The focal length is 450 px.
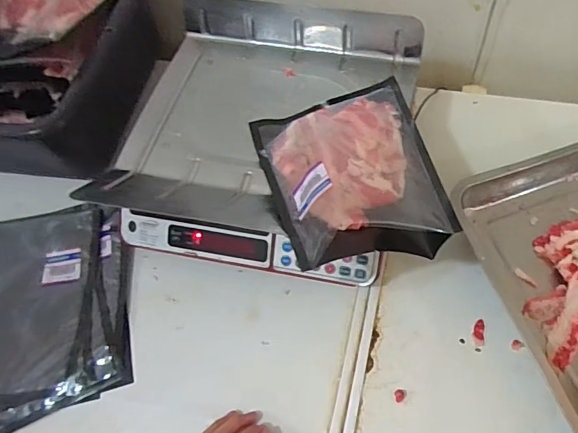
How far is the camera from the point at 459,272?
0.548 m

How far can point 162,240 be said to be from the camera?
621 mm

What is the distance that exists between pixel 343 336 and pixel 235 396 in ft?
0.481

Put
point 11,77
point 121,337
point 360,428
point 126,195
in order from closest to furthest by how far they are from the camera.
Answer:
point 360,428, point 126,195, point 121,337, point 11,77

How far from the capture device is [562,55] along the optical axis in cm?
68.0

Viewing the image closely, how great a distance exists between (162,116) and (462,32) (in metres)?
0.458

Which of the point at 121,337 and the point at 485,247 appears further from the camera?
the point at 121,337

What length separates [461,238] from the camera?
55.3 centimetres

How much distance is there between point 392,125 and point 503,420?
371mm

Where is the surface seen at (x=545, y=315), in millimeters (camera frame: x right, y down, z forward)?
(312, 120, 509)

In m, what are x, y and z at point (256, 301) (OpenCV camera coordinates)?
(-0.040, 0.112, 0.590)

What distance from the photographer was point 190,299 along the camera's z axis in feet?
1.989

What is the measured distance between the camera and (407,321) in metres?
0.539

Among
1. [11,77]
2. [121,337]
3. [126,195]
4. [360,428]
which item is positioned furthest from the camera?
[11,77]

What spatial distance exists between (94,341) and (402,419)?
39.2cm

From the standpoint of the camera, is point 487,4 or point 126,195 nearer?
point 126,195

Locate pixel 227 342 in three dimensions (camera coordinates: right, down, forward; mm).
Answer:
(-75, 158, 570)

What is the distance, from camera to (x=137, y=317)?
0.609 meters

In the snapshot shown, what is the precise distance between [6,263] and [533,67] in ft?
2.781

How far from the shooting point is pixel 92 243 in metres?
0.663

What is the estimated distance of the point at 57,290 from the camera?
25.29 inches

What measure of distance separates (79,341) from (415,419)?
42.6cm

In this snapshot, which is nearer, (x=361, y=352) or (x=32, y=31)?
(x=361, y=352)
